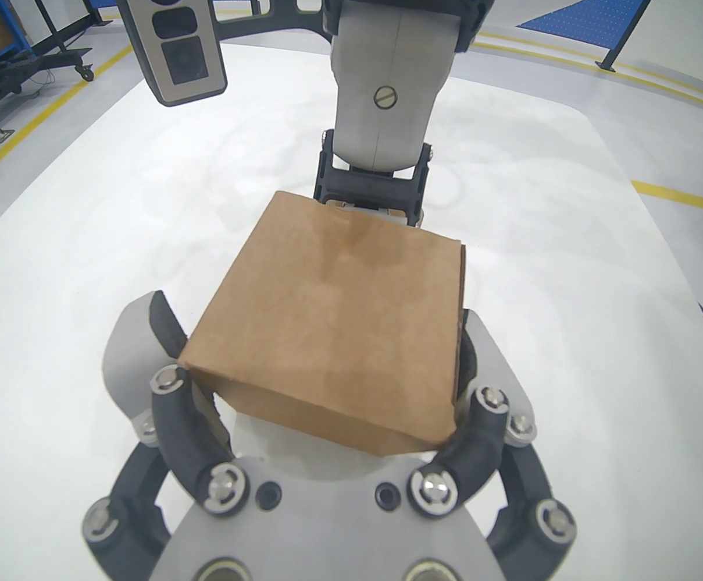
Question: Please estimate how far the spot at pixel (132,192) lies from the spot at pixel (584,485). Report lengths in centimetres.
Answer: approx 36.7 cm

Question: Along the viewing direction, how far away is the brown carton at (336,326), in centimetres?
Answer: It's roughly 8.7 cm from the lens.

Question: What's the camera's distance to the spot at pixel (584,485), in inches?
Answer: It's 5.7 in away.

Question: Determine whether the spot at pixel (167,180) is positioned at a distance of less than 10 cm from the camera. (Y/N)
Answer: N

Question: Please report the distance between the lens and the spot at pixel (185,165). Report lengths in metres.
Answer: Close to 0.239 m.

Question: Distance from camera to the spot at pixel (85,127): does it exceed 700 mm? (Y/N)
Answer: Y

